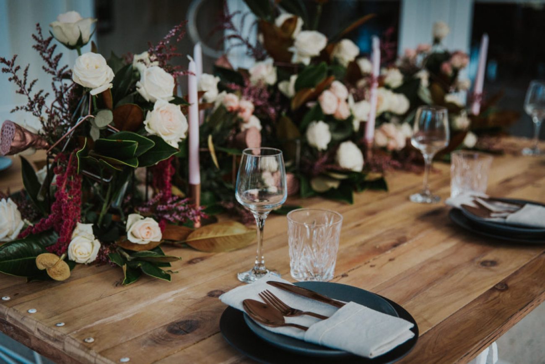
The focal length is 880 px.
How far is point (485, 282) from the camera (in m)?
1.377
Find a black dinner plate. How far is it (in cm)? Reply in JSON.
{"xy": [328, 292], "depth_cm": 124.5}
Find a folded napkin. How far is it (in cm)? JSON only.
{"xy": [334, 328], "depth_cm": 111.5}
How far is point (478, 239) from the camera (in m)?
1.578
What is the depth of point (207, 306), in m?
1.265
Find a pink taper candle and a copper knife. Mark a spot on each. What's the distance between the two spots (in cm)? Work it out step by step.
Pink taper candle: at (374, 90), depth ≈ 193.7 cm
Copper knife: at (305, 293), depth ≈ 120.0 cm
Gap in the image plane ≈ 39.5 cm
Depth gap = 193.7 − 120.0 = 73.7 cm
Total distance = √(gap in the image plane² + depth gap²) = √(39.5² + 73.7²) = 83.6 cm
